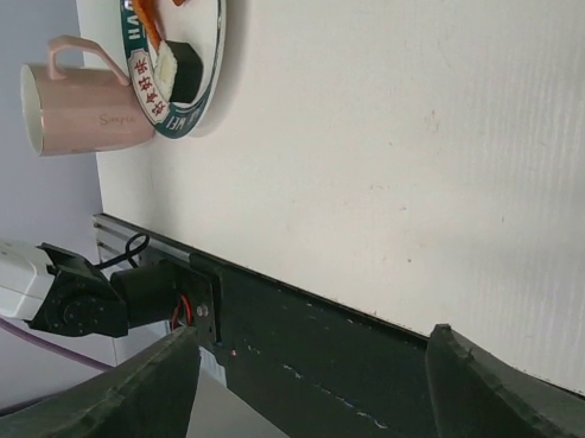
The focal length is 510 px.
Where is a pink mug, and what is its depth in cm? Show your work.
Pixel: (84, 116)
Endpoints: (21, 99), (131, 88)
Size in pixels = √((131 - 21)² + (99 - 88)²) = 111 px
Actual size ≈ 10.4 cm
Distance from the camera = focal length · actual size / size in pixels = 510 · 10.4 / 111 = 47.8 cm
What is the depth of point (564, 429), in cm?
7.5
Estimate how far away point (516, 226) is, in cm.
23.1
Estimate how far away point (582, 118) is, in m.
0.200
